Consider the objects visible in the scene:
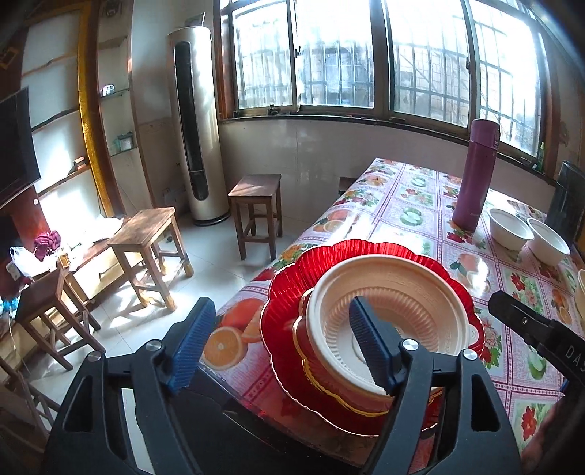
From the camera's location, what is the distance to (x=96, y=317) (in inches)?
40.60

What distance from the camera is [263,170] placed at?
6.001 feet

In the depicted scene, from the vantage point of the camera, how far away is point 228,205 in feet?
6.607

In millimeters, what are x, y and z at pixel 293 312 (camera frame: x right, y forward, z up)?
(10, 181, -61)

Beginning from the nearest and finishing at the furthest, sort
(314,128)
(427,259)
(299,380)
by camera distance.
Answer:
(299,380)
(427,259)
(314,128)

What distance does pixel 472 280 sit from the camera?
0.234 meters

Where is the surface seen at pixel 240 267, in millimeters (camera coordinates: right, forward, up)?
(-263, 1448, -180)

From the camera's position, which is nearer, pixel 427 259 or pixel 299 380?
pixel 299 380

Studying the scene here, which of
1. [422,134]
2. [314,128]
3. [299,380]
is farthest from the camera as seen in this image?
[314,128]

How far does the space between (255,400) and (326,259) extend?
148 mm

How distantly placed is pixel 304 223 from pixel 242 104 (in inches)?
48.70

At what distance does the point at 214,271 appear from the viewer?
1.421 m

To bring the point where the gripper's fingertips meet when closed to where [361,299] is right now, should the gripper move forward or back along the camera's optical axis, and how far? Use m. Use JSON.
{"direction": "back", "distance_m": 0.023}

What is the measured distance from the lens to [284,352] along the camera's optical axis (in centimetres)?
14.7

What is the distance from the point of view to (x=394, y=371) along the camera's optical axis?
0.062m

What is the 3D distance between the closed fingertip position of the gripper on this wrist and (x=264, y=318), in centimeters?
4.4

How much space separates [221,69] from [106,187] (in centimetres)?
136.3

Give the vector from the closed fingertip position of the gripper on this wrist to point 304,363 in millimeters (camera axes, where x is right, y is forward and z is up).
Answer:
(17, 14, -54)

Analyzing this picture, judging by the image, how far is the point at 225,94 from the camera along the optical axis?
5.356ft

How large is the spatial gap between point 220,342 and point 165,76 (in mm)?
2098

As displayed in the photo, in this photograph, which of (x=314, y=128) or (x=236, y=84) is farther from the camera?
(x=236, y=84)

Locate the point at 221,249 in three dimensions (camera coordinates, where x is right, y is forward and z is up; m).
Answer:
(-0.441, 1.627, -0.069)

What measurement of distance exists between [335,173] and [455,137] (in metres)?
0.878

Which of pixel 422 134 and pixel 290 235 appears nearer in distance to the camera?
pixel 422 134

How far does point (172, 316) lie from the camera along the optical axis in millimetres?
1107

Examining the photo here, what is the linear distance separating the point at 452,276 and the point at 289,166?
1574 millimetres

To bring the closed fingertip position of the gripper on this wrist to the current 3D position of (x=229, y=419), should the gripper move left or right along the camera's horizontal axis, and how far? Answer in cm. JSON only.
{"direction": "left", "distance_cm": 4.0}
